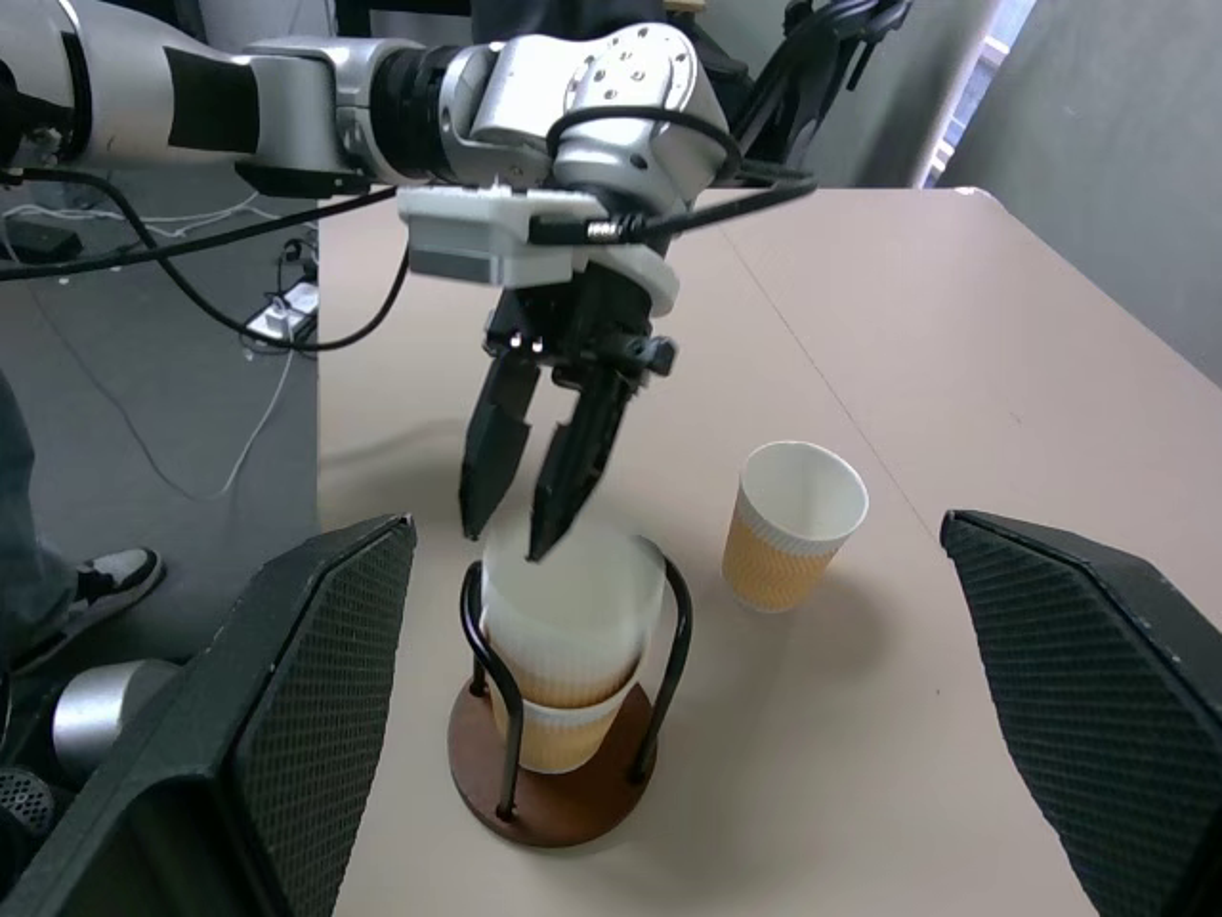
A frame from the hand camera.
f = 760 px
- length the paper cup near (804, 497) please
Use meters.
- The length of the paper cup near (804, 497) is about 0.097 meters.
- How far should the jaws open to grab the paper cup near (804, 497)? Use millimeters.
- The paper cup near (804, 497) is roughly 59 millimeters across.
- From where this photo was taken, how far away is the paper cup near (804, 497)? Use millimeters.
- The camera is separated from the paper cup near (804, 497) by 432 millimeters.
